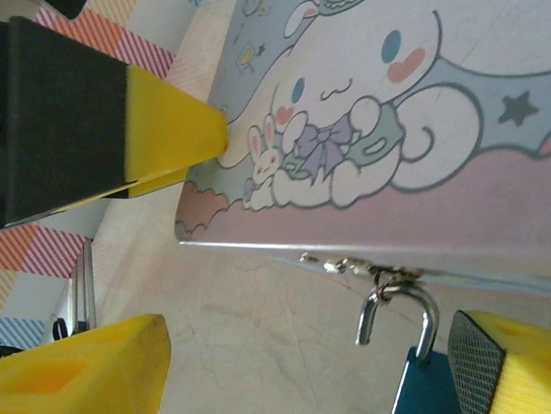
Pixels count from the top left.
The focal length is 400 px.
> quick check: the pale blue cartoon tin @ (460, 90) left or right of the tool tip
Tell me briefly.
Easy: right.
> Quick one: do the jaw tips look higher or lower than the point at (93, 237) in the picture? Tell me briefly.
In the picture, the jaw tips appear lower than the point at (93, 237).
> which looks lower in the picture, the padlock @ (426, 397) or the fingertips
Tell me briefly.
The padlock @ (426, 397) is lower in the picture.
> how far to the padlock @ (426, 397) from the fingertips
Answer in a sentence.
I estimate 40 mm.
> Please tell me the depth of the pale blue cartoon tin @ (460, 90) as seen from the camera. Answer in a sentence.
The camera is 69 mm from the pale blue cartoon tin @ (460, 90).
